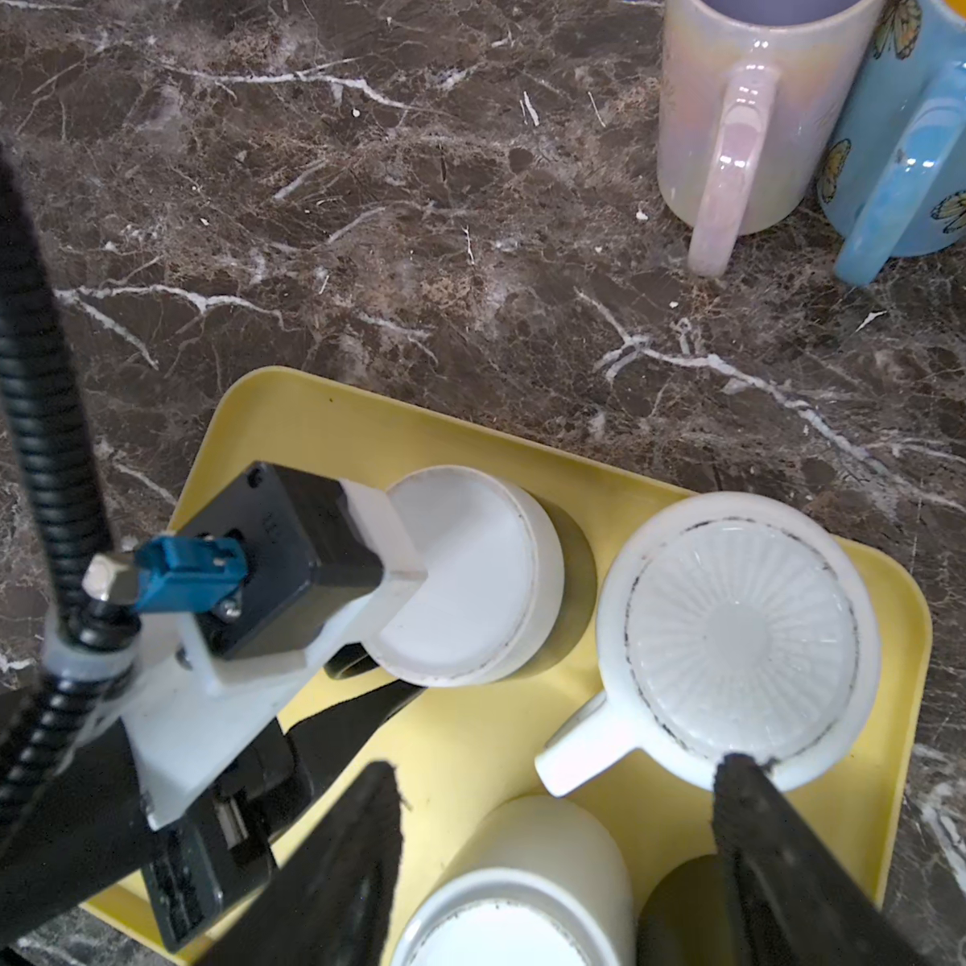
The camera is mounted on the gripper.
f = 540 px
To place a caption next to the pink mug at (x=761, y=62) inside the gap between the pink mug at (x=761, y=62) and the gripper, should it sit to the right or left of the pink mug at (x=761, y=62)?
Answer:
Left.
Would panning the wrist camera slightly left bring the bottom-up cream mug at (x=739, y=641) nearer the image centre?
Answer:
No.
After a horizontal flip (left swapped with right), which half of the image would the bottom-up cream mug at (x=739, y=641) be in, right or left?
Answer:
Left.
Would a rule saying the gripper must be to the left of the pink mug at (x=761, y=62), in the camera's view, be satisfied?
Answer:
Yes.
